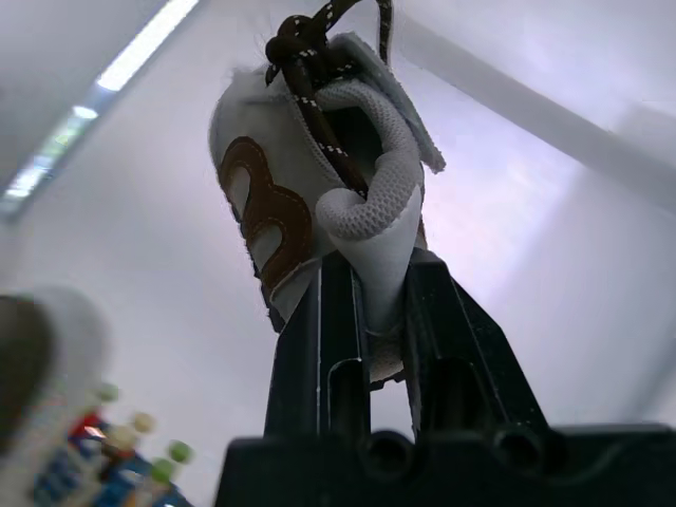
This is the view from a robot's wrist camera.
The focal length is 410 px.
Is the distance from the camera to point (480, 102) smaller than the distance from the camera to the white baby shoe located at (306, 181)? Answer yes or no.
no
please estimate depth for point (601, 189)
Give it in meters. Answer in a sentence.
Relative to the camera, point (601, 189) sits at a depth of 0.933 metres.
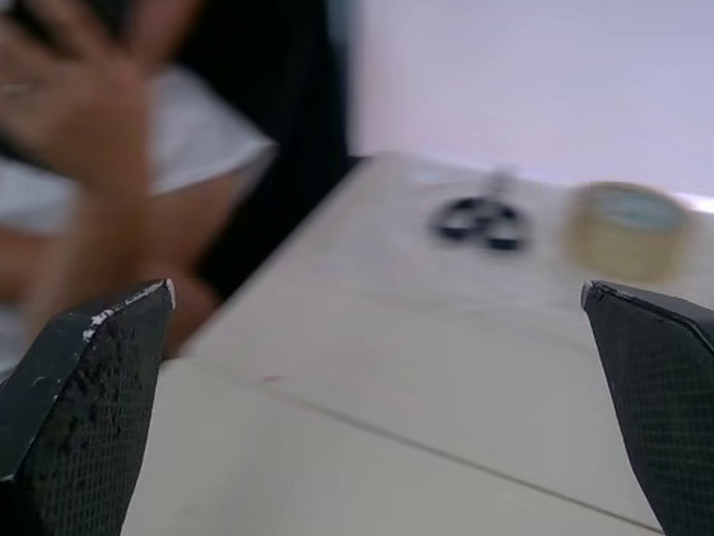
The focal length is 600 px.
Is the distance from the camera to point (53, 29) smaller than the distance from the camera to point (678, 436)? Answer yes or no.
no
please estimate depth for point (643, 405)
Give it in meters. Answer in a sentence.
Relative to the camera, point (643, 405) sits at a depth of 0.087 metres.
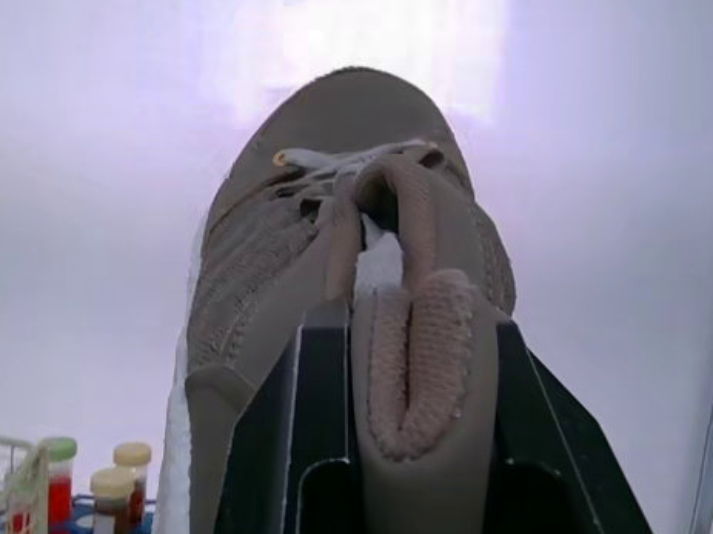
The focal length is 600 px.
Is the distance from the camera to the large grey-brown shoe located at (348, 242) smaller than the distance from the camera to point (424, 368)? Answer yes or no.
no
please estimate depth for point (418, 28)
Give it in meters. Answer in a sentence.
Relative to the camera, point (418, 28) sits at a depth of 0.768 metres.
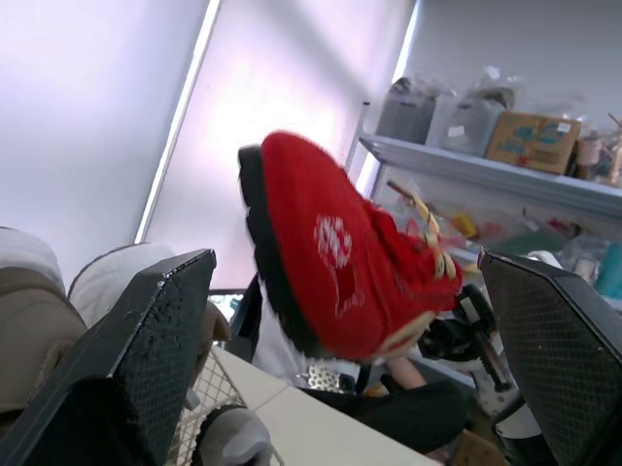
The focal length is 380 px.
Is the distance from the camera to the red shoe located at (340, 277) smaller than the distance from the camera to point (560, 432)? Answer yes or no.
no
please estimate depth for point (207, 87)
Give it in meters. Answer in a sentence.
Relative to the camera, point (207, 87) sits at a depth of 1.096 metres.
